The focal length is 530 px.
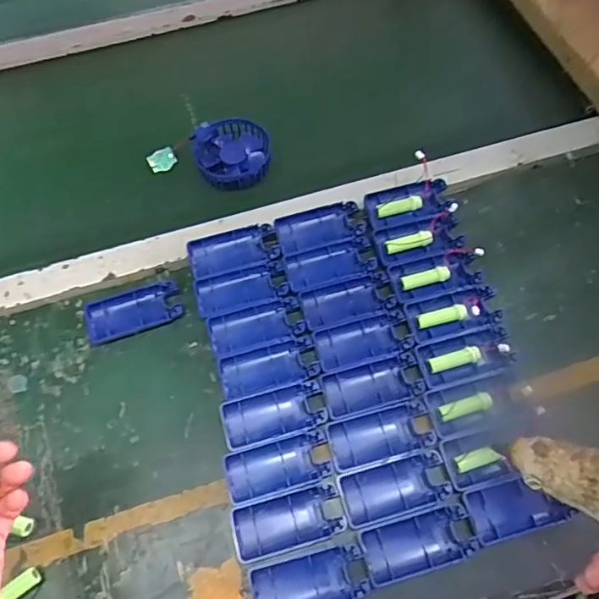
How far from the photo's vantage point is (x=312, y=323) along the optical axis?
0.529 metres

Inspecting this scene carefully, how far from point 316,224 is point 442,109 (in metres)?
0.411

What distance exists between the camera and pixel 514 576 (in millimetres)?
447

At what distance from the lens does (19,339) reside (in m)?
0.536

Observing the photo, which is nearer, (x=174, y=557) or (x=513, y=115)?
(x=174, y=557)

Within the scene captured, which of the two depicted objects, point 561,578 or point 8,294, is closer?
point 561,578

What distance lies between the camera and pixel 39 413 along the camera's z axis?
0.506 metres

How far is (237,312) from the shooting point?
541mm

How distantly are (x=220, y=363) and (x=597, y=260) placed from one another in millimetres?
400

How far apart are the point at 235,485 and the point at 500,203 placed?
40.1 centimetres

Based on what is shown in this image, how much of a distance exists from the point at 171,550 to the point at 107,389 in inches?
6.34

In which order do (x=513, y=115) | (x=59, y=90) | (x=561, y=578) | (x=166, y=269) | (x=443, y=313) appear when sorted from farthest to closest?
1. (x=59, y=90)
2. (x=513, y=115)
3. (x=166, y=269)
4. (x=443, y=313)
5. (x=561, y=578)

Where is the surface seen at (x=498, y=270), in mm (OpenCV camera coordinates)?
(216, -32, 573)

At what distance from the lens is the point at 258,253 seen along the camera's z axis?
0.567 meters

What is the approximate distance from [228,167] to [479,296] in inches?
12.39

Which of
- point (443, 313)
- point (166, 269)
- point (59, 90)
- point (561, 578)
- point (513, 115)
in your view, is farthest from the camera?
point (59, 90)

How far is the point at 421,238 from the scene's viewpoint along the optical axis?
0.556m

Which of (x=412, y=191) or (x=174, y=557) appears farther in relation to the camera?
(x=412, y=191)

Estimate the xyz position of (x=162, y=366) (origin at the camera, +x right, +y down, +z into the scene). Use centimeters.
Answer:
(-13.5, 6.7, 52.4)

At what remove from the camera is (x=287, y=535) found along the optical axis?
0.454 meters

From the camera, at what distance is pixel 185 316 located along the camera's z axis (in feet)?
1.783

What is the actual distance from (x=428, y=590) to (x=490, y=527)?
0.074m

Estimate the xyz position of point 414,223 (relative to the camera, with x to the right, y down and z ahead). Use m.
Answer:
(0.124, -0.082, 0.575)
